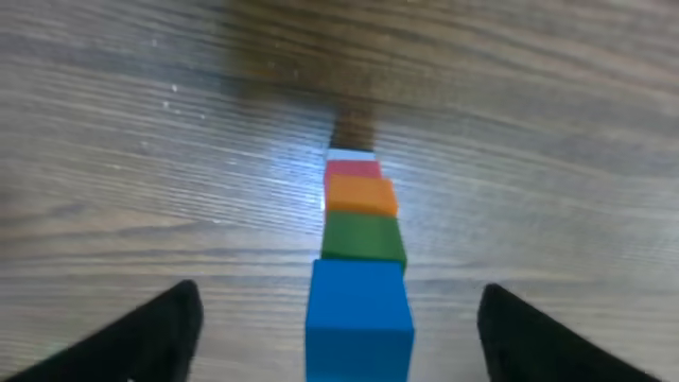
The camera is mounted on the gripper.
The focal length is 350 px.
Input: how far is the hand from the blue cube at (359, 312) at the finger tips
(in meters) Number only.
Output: 0.015
